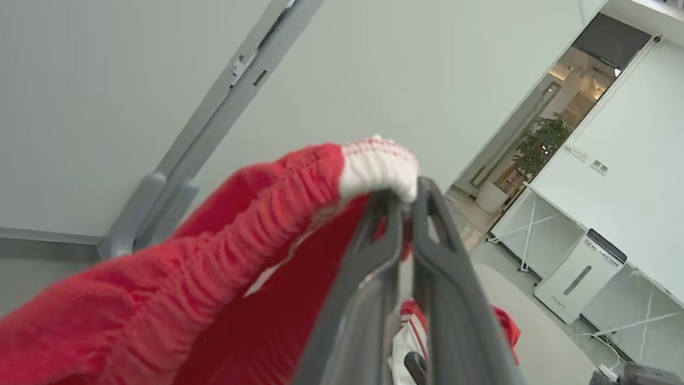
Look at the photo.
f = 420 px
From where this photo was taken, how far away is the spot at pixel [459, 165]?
About 143.6cm.
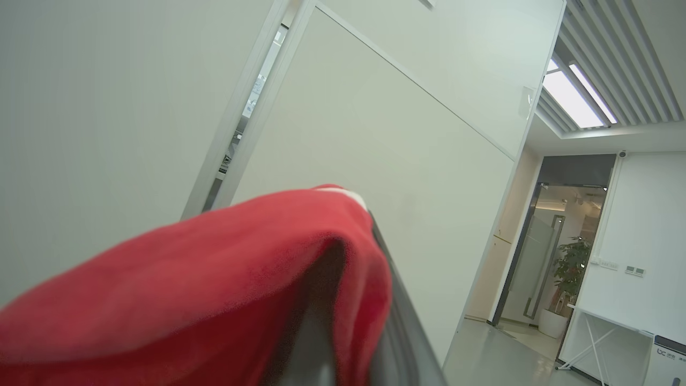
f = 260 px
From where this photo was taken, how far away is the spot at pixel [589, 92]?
About 263.4cm.
